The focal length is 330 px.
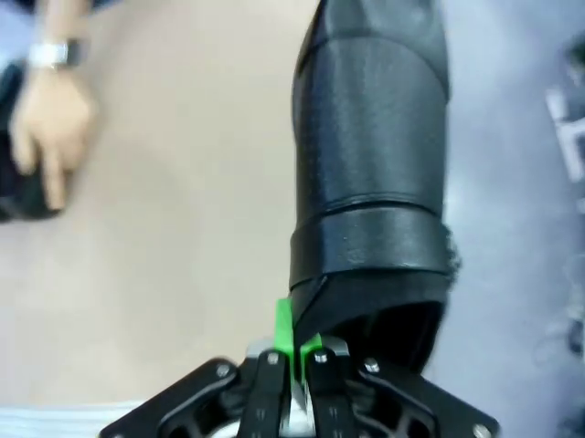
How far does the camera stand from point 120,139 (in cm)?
38.4

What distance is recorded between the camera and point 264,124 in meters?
0.389

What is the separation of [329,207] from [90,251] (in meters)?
0.388

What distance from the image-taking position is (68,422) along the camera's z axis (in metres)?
0.381

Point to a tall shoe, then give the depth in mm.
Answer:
(370, 164), 116 mm

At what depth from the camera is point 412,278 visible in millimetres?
106

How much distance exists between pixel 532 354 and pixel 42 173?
2.024 meters

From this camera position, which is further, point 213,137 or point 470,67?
point 470,67

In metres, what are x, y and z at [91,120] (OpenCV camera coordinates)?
(-0.273, -0.144, 0.380)

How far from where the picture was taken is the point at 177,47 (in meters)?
0.386

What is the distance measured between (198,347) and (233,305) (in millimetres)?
74

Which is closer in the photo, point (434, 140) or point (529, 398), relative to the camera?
point (434, 140)

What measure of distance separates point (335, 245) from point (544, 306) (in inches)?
72.37

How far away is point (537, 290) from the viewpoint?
1.340 meters

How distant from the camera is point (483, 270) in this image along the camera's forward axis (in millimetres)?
1333

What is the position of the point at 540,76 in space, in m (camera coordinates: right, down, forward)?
(1.420, -0.856, 1.361)

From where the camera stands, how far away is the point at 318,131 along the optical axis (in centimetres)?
12.6

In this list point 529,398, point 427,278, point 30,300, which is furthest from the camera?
point 529,398
